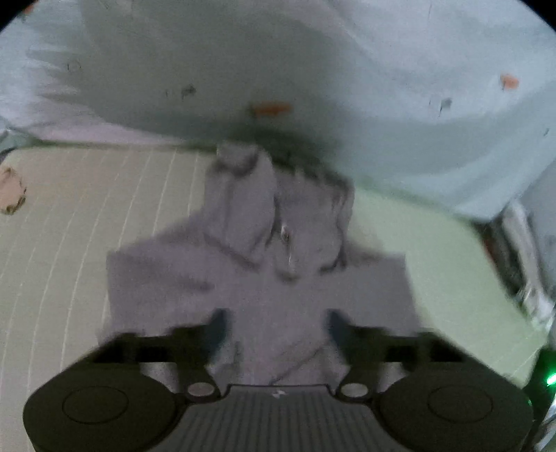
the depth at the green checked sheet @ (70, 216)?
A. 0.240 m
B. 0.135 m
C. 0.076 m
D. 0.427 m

A.

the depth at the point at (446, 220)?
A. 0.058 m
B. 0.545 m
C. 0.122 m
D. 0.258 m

B.

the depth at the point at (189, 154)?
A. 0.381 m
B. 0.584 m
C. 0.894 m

A.

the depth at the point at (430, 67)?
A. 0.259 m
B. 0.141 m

A.

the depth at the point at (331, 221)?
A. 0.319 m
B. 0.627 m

A.

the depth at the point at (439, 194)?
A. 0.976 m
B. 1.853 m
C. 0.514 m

C.

